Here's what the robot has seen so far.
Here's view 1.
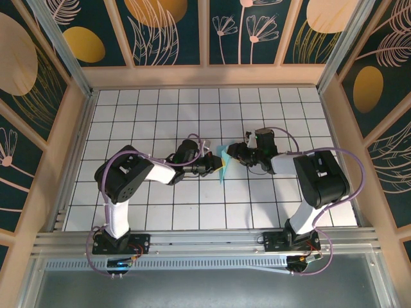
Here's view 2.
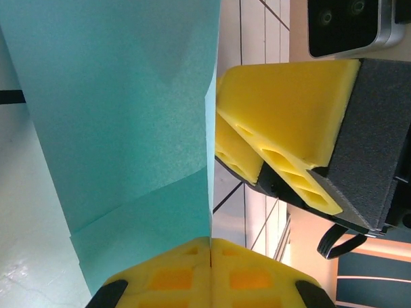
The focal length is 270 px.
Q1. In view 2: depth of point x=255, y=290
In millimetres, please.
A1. 60

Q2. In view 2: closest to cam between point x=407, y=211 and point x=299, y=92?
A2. point x=299, y=92

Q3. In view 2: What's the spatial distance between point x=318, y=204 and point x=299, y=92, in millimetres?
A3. 47

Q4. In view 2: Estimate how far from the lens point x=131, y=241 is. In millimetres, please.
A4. 108

